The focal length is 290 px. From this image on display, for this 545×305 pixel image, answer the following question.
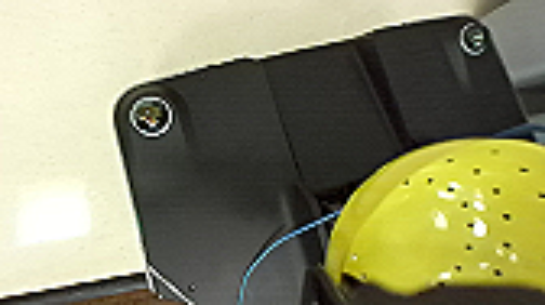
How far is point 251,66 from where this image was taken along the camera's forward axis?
439 mm

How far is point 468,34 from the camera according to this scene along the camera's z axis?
0.500 metres

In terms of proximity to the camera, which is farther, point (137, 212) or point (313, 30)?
point (313, 30)

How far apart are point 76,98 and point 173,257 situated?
50.1 centimetres

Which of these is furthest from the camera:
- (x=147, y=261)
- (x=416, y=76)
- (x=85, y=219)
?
(x=85, y=219)

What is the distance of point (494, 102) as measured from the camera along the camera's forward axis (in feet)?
1.651

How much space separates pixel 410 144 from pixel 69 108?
71.6cm

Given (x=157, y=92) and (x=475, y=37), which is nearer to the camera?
(x=157, y=92)

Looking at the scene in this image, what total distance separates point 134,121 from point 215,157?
11.9 cm

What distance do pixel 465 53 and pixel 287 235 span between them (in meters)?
0.438

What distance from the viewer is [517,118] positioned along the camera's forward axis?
50.7 centimetres

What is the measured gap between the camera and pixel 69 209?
25.75 inches

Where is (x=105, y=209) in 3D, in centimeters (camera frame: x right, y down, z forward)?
(-37.5, 12.8, 66.0)

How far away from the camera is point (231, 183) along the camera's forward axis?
0.409m

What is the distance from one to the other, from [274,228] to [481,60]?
0.459m

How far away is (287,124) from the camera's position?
1.546 feet

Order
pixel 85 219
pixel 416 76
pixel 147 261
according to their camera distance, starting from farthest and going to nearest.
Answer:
pixel 85 219
pixel 416 76
pixel 147 261

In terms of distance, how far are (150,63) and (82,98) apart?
173mm

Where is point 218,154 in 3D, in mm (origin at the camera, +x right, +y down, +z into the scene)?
(-75, 2, 415)

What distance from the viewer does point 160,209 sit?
39.7 centimetres

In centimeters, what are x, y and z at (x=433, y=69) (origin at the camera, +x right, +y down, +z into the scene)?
(26.9, -13.9, 49.4)

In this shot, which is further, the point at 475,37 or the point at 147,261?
the point at 475,37

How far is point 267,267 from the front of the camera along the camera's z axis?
1.288 ft
